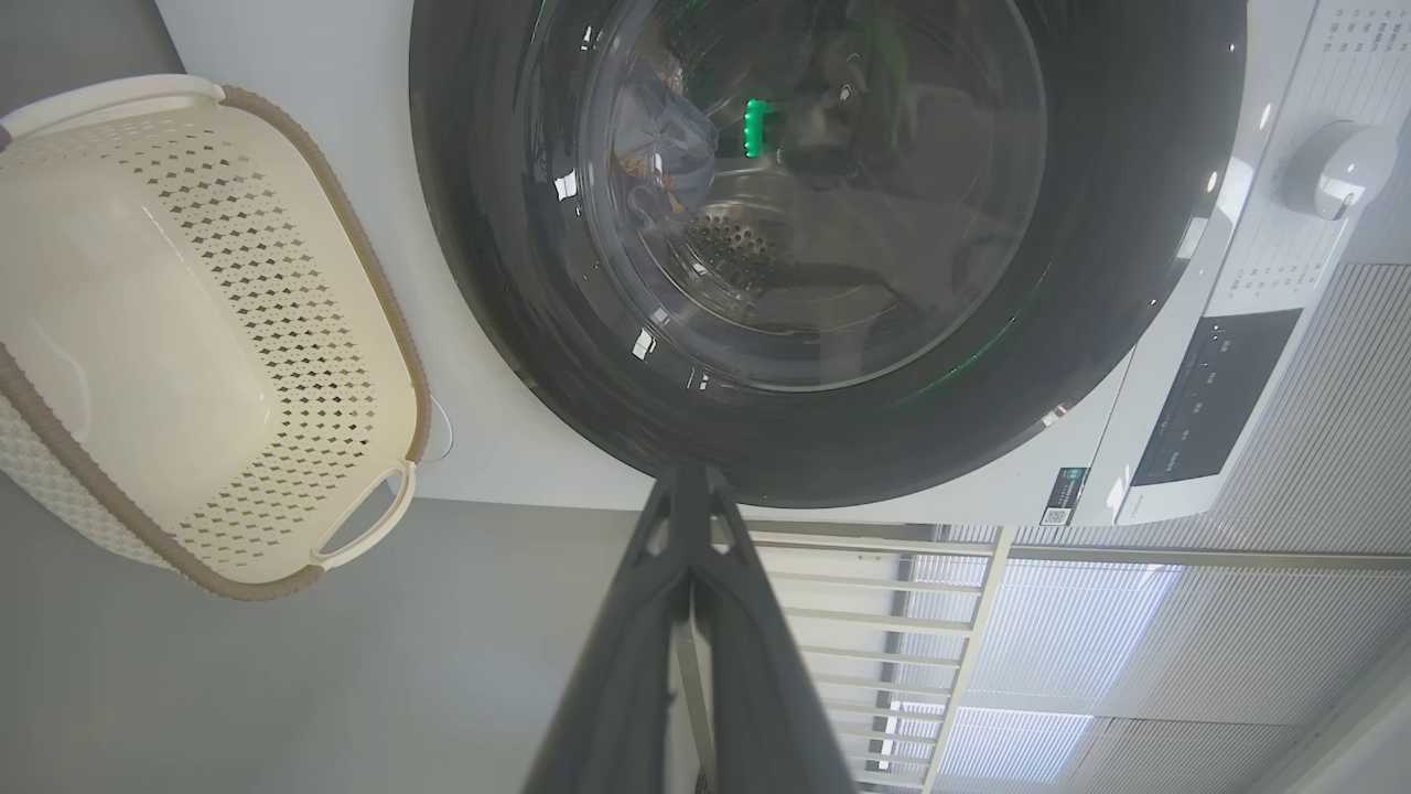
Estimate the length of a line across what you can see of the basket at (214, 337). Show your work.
True span: about 28.9 cm
Opposite edges: (214, 85), (214, 591)
Span in pixels = 591 - 85 = 506 px
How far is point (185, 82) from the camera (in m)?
0.264
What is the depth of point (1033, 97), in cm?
29.1
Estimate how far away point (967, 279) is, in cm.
34.7
